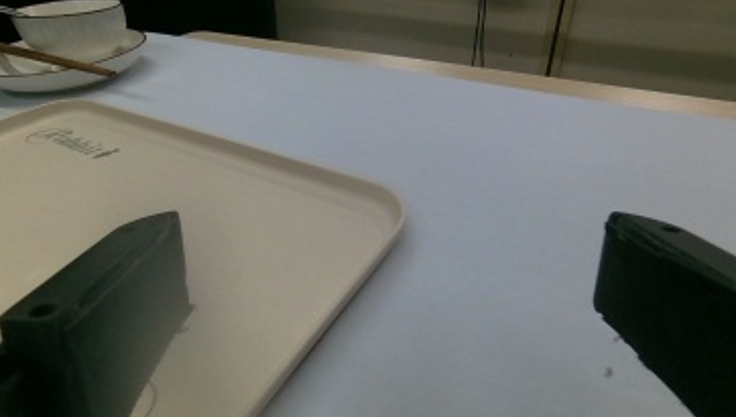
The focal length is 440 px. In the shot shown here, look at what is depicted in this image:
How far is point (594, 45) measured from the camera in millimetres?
1440

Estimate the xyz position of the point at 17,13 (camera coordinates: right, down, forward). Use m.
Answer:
(-0.383, -0.213, 0.460)

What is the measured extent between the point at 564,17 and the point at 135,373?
5.426ft

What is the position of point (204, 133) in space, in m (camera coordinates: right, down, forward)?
(-0.128, -0.059, 0.338)

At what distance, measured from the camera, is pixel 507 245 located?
0.25 meters

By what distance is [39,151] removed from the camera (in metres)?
0.34

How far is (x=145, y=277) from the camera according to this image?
2.87 inches

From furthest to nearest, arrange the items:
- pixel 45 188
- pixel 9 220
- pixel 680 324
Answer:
pixel 45 188, pixel 9 220, pixel 680 324

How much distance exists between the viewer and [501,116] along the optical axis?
381 mm

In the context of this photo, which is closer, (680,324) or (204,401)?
(680,324)

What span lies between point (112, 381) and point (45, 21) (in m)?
0.53

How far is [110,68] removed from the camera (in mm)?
461

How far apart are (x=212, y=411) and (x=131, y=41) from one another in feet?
1.63

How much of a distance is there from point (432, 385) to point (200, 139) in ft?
0.84

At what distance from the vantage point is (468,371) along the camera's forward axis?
185 mm

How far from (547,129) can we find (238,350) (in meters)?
0.29

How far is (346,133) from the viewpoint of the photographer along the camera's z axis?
0.36m

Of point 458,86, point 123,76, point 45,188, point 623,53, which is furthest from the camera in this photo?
point 623,53

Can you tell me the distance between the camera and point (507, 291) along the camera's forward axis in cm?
22.0

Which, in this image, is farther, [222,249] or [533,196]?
[533,196]

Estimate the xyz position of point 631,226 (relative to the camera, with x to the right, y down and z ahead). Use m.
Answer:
(0.046, 0.003, 0.079)

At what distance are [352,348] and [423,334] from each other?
0.107ft

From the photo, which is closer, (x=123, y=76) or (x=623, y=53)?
(x=123, y=76)
